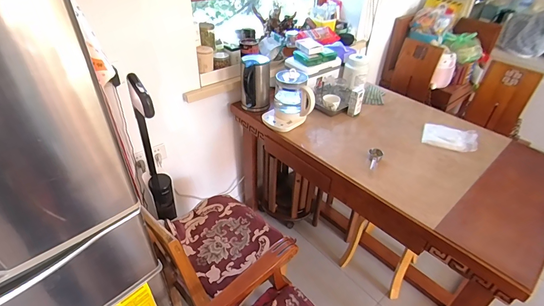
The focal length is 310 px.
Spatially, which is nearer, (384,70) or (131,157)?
(131,157)

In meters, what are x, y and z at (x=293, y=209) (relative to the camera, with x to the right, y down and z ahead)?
(0.135, 0.352, 1.967)

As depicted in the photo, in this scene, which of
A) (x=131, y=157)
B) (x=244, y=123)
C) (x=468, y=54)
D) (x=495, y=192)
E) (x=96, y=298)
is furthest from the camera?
(x=468, y=54)

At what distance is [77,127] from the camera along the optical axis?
1127 millimetres

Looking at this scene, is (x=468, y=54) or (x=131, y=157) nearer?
(x=131, y=157)

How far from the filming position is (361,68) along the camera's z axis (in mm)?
1702

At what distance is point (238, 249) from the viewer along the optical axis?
129.3cm

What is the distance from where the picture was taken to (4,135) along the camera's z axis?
29.77 inches

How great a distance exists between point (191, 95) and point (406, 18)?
1860 millimetres

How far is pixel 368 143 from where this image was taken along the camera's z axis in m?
1.458

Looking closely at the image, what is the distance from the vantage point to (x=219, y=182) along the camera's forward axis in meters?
1.940

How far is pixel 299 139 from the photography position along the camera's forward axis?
4.751 feet

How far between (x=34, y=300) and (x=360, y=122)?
1564 mm

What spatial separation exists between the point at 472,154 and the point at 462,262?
57.8 centimetres

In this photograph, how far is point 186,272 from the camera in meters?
0.896

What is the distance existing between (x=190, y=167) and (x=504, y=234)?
55.48 inches

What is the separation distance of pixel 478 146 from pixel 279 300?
3.662 feet

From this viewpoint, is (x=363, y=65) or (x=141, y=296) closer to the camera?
(x=141, y=296)

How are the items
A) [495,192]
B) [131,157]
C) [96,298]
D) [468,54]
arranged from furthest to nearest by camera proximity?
[468,54], [131,157], [495,192], [96,298]

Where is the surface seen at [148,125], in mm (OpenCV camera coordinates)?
(-580, -129, 1475)

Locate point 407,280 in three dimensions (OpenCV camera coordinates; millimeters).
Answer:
(762, 723, 1773)

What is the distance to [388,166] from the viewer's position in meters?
1.273

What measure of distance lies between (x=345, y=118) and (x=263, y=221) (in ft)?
2.202
